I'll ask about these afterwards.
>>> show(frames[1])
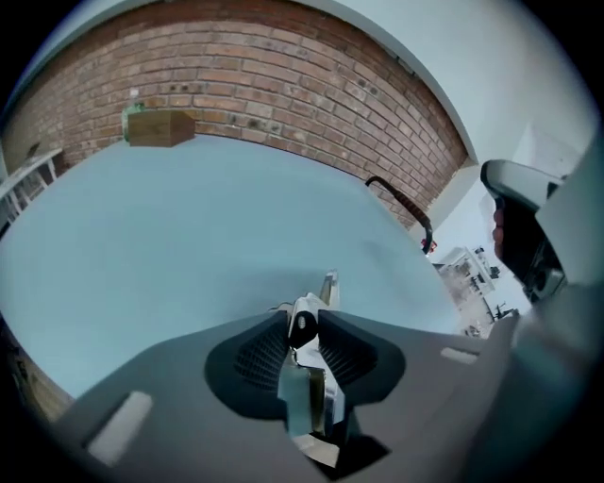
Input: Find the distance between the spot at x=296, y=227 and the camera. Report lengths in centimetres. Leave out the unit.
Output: 24.0
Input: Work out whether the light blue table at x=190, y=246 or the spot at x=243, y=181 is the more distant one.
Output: spot at x=243, y=181
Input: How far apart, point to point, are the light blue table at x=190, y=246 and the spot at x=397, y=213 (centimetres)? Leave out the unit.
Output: 134.5
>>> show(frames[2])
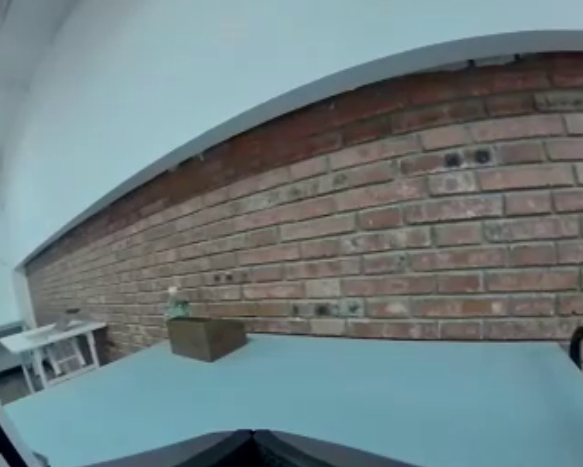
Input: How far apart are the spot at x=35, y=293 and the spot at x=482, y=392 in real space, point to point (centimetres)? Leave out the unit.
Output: 387.1
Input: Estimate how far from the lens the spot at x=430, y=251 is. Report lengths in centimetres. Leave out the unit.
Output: 64.7
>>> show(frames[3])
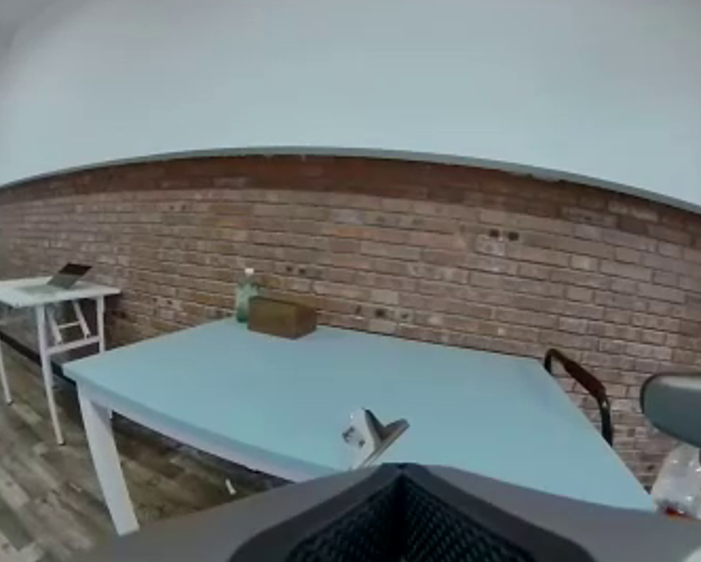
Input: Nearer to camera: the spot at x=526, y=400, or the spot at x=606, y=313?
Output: spot at x=526, y=400
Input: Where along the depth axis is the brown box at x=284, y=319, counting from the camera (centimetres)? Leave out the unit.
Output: 102.6
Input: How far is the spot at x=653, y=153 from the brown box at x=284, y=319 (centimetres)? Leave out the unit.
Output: 137.3
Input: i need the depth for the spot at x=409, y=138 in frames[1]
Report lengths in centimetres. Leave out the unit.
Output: 60.1
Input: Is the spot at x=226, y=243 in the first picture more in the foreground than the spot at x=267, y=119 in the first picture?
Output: Yes
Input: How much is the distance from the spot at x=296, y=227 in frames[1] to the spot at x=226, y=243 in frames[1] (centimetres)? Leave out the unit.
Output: 11.6
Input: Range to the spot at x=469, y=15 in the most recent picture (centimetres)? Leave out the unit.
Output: 91.2
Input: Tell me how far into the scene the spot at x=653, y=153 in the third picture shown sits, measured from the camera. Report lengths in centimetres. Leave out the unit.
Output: 75.6
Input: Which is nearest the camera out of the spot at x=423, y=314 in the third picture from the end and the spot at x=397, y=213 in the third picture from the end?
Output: spot at x=423, y=314 in the third picture from the end
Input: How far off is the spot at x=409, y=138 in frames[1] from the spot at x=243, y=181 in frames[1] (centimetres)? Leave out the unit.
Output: 93.6
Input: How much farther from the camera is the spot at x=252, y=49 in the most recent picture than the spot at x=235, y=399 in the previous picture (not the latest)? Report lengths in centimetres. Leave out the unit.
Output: 71.0
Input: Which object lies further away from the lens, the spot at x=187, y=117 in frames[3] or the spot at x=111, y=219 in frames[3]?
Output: spot at x=111, y=219 in frames[3]
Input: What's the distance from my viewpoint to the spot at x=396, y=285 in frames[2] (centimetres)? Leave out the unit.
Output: 68.1
